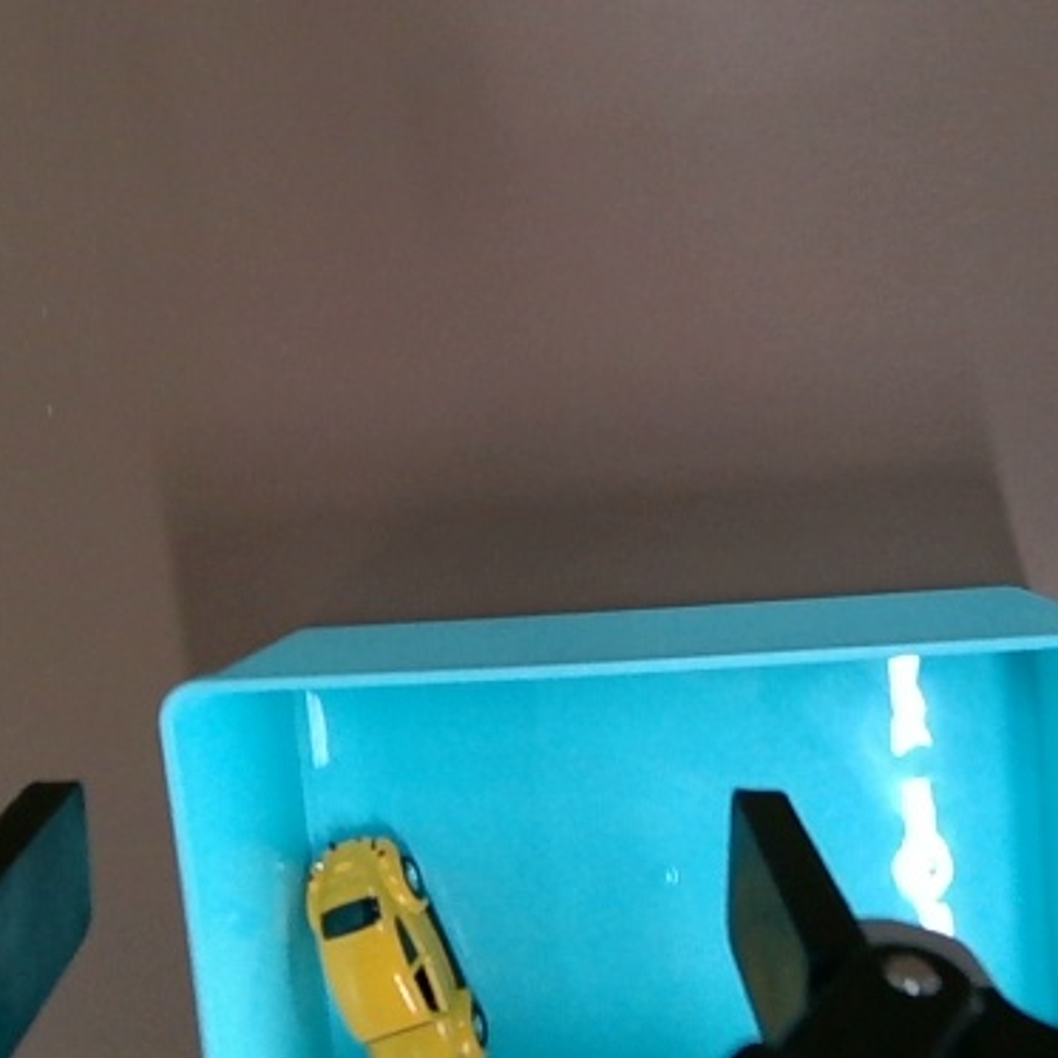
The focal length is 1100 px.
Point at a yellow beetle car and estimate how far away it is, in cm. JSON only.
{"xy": [404, 997], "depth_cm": 43.1}
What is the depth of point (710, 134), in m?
0.426
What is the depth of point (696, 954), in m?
0.449
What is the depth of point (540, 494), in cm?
44.5
